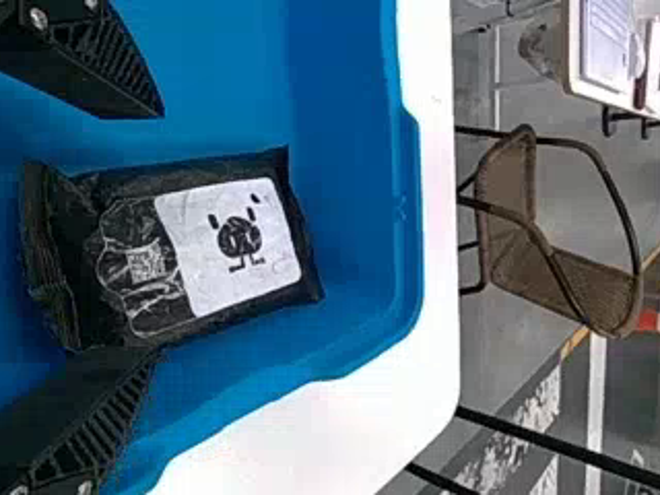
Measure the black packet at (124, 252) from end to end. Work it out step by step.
Actual size ≈ 13.0 cm
Opposite edges: (23, 260), (309, 238)
Size in pixels = √((309 - 23)² + (260 - 238)²) = 287 px
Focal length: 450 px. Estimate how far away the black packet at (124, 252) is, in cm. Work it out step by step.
Depth = focal length · actual size / size in pixels = 450 · 13.0 / 287 = 20.4 cm
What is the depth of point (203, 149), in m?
0.230
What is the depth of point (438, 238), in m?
0.419
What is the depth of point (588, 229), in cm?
381.0
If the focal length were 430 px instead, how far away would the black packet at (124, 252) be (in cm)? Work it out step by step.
Depth = focal length · actual size / size in pixels = 430 · 13.0 / 287 = 19.5 cm
